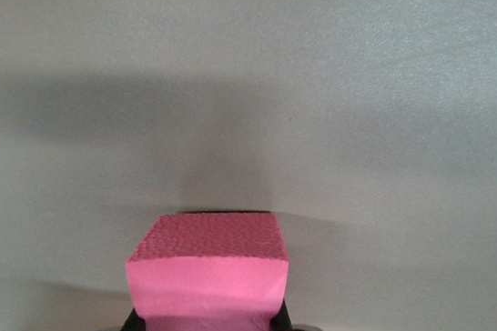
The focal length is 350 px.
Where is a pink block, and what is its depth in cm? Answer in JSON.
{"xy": [207, 273], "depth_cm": 12.3}
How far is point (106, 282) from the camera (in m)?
0.210
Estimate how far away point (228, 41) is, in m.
0.166
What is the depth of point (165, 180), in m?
0.188
